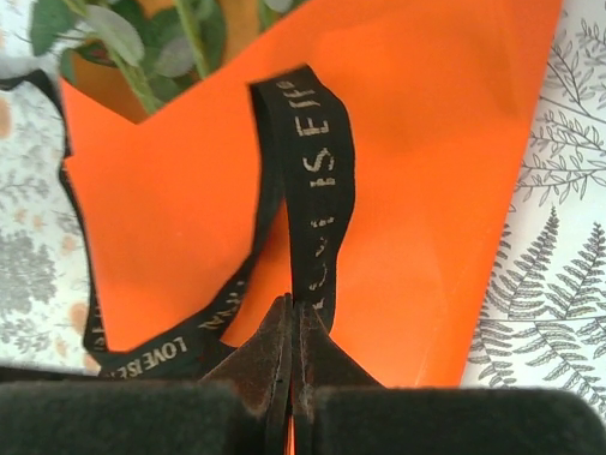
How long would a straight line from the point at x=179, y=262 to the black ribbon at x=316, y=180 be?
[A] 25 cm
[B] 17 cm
[B] 17 cm
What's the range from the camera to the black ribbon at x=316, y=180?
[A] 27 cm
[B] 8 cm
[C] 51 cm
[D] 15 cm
[D] 15 cm
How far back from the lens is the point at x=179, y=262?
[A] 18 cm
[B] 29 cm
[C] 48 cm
[B] 29 cm
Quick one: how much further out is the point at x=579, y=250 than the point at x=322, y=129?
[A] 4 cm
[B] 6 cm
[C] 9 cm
[B] 6 cm
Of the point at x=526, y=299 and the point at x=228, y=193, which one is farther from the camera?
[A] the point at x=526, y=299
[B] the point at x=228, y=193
[B] the point at x=228, y=193
